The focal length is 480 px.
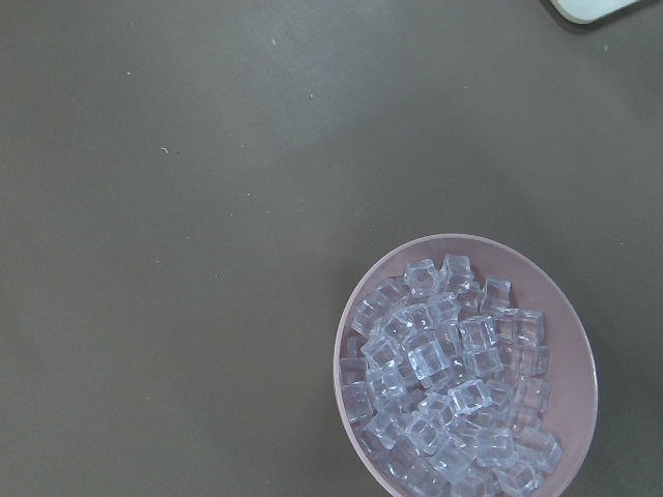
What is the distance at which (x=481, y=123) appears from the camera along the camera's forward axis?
52.6cm

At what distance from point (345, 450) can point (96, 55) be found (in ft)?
1.382

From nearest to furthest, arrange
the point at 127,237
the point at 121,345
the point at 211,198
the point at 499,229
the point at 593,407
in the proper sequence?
the point at 593,407 < the point at 121,345 < the point at 127,237 < the point at 211,198 < the point at 499,229

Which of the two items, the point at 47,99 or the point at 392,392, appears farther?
the point at 47,99

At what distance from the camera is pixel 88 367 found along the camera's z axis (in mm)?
370

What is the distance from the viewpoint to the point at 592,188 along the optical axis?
1.742 feet

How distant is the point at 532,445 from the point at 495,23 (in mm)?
476

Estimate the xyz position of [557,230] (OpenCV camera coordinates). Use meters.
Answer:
(0.236, -0.022, 0.504)

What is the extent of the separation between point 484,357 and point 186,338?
9.52 inches

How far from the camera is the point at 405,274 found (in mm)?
384

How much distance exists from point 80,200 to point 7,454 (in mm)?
200

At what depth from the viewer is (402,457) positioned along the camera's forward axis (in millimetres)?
339

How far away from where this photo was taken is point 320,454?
0.388 metres

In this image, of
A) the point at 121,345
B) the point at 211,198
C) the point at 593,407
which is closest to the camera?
the point at 593,407

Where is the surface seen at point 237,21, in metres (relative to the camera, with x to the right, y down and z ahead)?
(-0.097, -0.238, 0.497)

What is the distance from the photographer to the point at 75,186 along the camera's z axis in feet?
1.344

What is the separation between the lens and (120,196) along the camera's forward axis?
0.416m

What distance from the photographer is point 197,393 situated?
1.249ft

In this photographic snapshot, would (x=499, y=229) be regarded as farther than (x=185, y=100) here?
Yes

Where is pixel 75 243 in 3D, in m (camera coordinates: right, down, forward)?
(-0.211, -0.006, 0.396)

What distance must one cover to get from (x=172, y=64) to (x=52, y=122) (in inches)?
4.79

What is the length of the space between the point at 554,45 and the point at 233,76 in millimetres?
394
